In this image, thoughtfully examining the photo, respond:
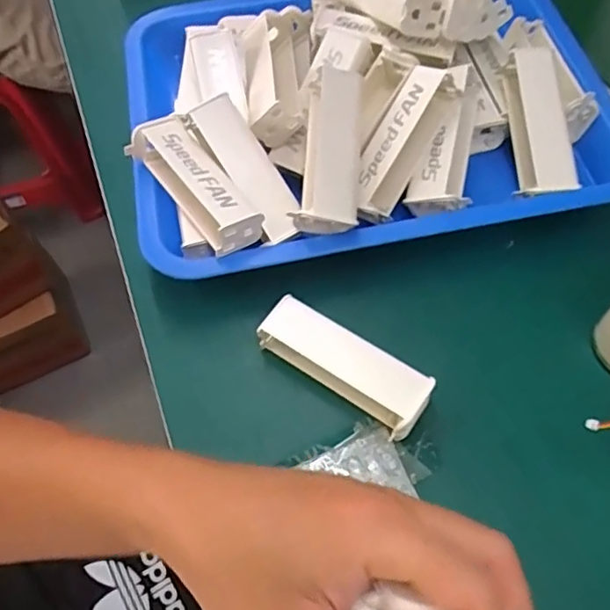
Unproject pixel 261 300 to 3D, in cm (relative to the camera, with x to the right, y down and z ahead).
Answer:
(-2.8, -0.3, 37.9)

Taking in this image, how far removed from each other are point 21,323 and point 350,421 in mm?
878

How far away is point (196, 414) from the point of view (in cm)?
38.1

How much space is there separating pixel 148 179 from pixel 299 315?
144 mm

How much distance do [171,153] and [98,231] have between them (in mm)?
1071

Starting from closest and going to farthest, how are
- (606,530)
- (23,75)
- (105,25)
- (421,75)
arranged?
(606,530), (421,75), (105,25), (23,75)

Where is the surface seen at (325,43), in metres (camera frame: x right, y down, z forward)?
(0.014, -0.178, 0.404)

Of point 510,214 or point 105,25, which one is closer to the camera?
point 510,214

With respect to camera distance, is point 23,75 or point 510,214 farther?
point 23,75

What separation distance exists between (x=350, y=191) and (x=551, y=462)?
208mm

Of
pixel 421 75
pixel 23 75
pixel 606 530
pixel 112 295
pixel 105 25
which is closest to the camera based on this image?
pixel 606 530

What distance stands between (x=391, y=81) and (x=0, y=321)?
2.861 feet

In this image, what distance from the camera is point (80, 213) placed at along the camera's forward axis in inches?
52.20

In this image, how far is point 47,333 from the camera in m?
1.09

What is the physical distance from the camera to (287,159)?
41.4cm

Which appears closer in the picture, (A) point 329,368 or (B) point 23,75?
(A) point 329,368

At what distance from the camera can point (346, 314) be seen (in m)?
0.39

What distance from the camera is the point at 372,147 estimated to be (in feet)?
1.27

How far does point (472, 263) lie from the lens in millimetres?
373

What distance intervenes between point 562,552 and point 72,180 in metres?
1.20

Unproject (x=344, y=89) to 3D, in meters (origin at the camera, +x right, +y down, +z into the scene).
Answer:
(0.025, -0.135, 0.371)

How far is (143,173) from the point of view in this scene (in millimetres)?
401

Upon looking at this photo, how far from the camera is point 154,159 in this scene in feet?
1.31
